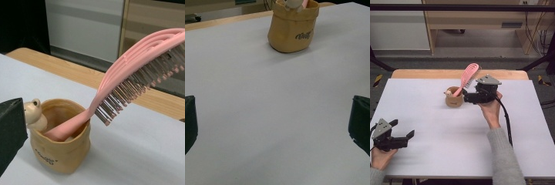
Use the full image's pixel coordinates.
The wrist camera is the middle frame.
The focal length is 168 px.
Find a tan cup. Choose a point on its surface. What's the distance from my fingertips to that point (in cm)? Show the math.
Where the fingertips would meet: pixel (269, 103), depth ≈ 11.4 cm
Tan cup: pixel (291, 29), depth ≈ 28.0 cm
Forward = object depth − fingertip depth = 28.0 − 11.4 = 16.6 cm
Right of the fingertips ≈ 5.3 cm
Down from the fingertips ≈ -11.3 cm
Distance = √(forward² + right² + down²) = √(16.6² + 5.3² + (-11.3)²) = 20.8 cm
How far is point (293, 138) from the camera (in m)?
0.179
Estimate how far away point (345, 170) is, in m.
0.155
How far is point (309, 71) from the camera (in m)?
0.272
